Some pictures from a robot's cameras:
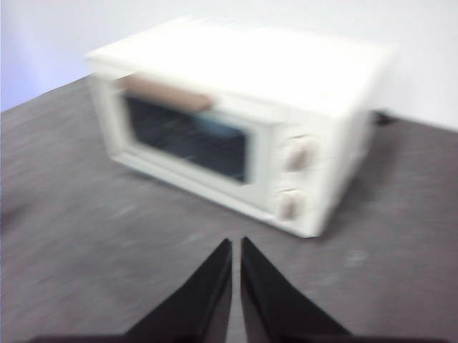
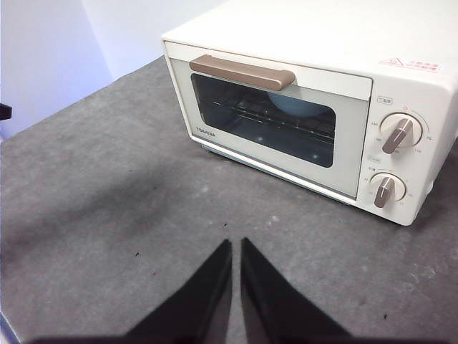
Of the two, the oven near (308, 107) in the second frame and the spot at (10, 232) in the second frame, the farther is the spot at (10, 232) in the second frame.
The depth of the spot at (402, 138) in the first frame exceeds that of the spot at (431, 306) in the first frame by 10.3 inches.
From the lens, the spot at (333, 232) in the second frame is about 16.1 inches away.
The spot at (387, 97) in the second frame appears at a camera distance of 11.3 inches.
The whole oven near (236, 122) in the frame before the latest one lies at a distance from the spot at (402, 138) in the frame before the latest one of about 16.3 inches.
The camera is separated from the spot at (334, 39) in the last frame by 13.7 inches.
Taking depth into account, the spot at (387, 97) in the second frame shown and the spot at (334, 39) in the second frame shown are 4.0 inches apart.
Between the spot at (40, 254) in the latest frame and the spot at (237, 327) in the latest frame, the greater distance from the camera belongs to the spot at (40, 254) in the latest frame.
